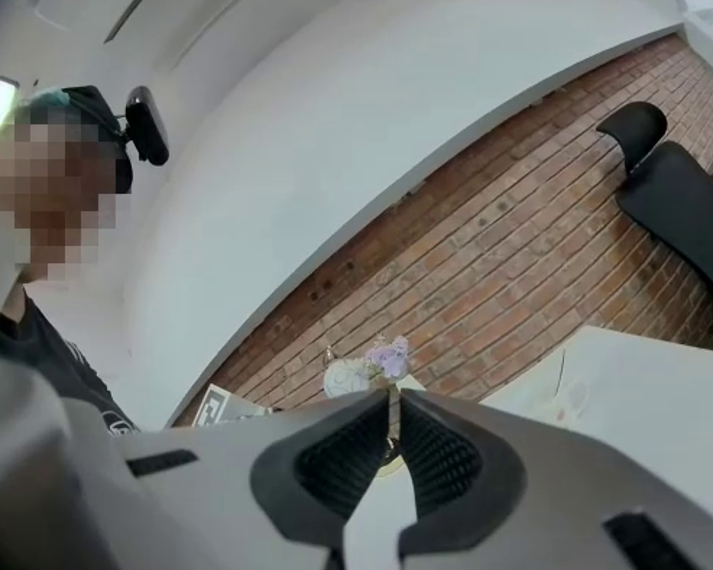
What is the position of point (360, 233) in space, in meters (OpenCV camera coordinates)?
(0.014, -0.193, 0.811)

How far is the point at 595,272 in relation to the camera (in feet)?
1.431

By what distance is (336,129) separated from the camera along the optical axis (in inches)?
28.56

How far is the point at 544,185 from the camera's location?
0.523 m

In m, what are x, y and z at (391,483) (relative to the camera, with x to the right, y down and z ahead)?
(0.074, 0.536, 0.466)

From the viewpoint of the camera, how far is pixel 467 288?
0.624 meters

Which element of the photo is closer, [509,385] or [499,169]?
[509,385]

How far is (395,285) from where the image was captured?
735 millimetres

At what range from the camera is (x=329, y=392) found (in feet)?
1.947

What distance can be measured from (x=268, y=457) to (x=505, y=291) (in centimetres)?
70.3

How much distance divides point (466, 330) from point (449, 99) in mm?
763

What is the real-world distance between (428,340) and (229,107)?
6.129 ft

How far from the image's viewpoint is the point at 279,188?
81.7 cm

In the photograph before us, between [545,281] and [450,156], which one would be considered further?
[450,156]

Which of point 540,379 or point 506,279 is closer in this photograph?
point 540,379

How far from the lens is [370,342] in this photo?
761mm

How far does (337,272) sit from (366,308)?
0.182 metres
